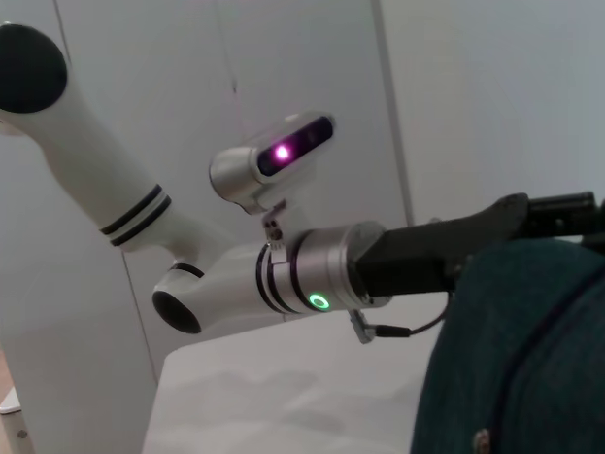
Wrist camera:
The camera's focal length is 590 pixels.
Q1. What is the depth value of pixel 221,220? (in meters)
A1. 1.42

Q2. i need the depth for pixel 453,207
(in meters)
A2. 1.17

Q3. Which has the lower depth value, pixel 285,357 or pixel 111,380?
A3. pixel 285,357

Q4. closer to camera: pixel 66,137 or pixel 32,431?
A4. pixel 66,137

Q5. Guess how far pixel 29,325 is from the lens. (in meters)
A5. 1.48

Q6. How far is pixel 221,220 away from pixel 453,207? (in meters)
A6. 0.56

